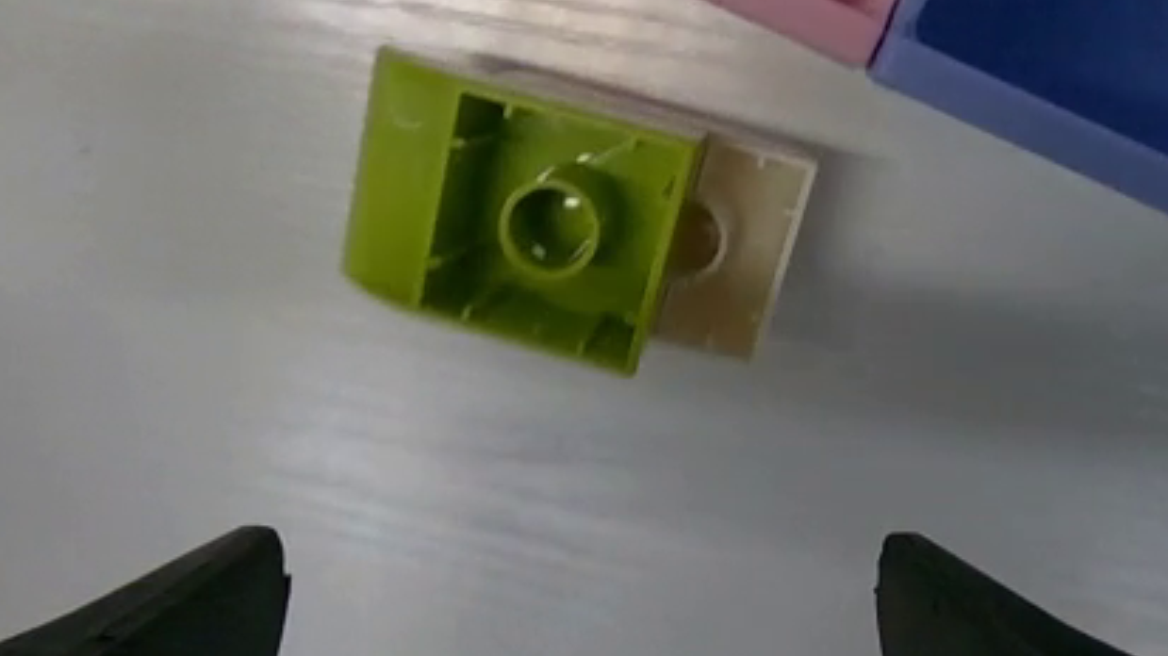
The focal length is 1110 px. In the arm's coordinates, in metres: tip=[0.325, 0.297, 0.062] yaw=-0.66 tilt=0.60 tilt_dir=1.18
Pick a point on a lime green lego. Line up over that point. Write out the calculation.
Lime green lego: at (516, 213)
Where the gripper would land: (635, 447)
Error right in the image ≈ -0.009 m
Error up in the image ≈ 0.045 m
Image right, in the arm's axes = (cos(yaw), sin(yaw)) = (cos(-0.66), sin(-0.66)) = (0.790, -0.613)
Image up, in the arm's axes = (-sin(yaw), cos(yaw)) = (0.613, 0.790)
Move = error right × image right + error up × image up = -0.009 × (0.790, -0.613) + 0.045 × (0.613, 0.790) = (0.020, 0.041) m
Target = tip + move = (0.325, 0.297) + (0.020, 0.041) = (0.345, 0.338) m
Distance to move = √(0.020² + 0.041²) = 0.046 m
Lined up before the move (within 0.02 m)? 0.046 ≥ 0.02, so no
